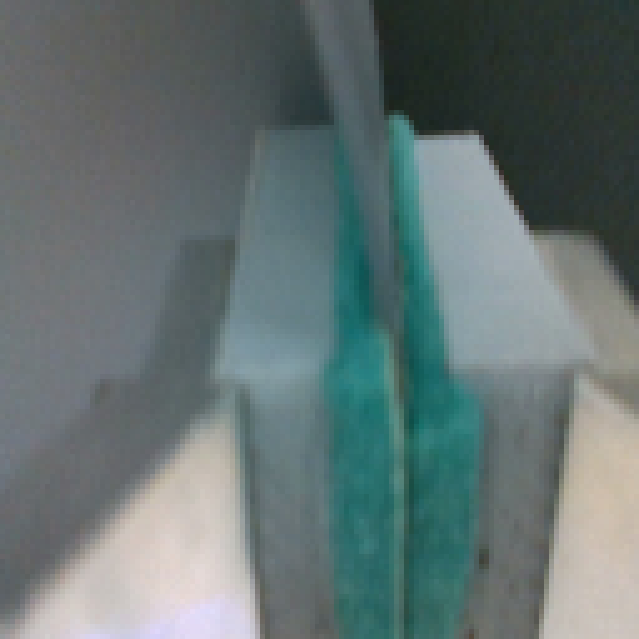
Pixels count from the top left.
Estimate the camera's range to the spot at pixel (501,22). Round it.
Roughly 7in
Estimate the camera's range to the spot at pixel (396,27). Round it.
Roughly 7in
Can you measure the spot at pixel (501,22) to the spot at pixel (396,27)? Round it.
Roughly 1in
